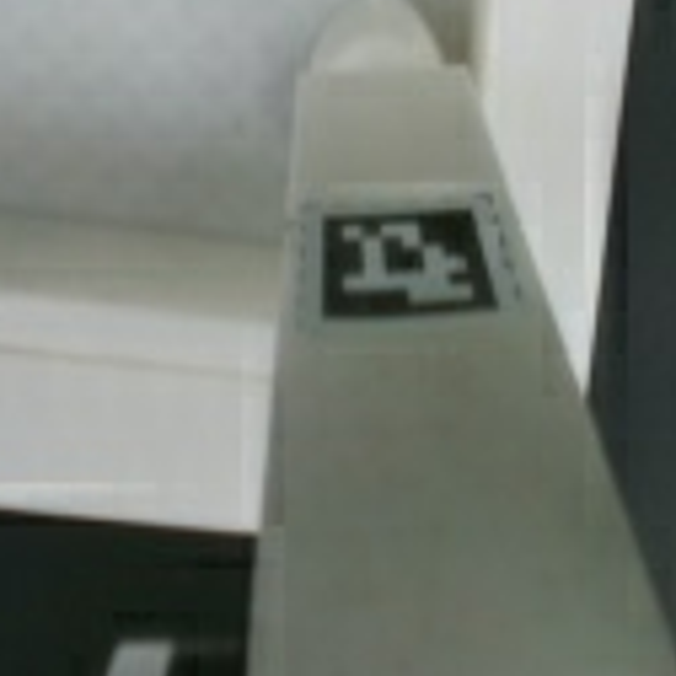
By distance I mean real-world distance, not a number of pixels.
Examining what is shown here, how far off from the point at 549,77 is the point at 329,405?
0.312 ft

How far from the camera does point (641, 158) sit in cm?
19.5

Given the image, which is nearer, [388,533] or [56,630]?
[388,533]

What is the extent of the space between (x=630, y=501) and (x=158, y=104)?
130 millimetres

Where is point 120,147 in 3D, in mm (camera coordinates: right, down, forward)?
(-49, -24, 194)

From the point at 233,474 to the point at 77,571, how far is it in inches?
2.39

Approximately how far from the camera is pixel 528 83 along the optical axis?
0.163 metres

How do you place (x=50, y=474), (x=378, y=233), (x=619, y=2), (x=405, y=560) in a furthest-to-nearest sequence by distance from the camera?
1. (x=50, y=474)
2. (x=619, y=2)
3. (x=378, y=233)
4. (x=405, y=560)

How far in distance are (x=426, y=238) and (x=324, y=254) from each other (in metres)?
0.013

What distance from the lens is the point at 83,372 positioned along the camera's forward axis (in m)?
0.177

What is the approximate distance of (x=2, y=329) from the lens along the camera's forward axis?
17.5 centimetres

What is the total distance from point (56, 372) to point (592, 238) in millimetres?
111

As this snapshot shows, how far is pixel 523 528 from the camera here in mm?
72

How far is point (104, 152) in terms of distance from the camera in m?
0.194

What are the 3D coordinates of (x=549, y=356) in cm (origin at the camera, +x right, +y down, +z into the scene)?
(2.2, 0.1, 8.7)

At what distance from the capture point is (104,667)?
22.6 cm

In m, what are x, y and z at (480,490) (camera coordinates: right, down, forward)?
(0.013, 0.008, 0.075)

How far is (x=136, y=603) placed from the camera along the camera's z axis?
0.222 meters

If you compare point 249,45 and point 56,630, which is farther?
point 56,630

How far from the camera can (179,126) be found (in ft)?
0.633

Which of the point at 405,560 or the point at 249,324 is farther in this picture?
the point at 249,324

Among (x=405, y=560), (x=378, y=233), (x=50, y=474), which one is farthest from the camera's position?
(x=50, y=474)

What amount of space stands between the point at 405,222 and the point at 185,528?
12.6 centimetres
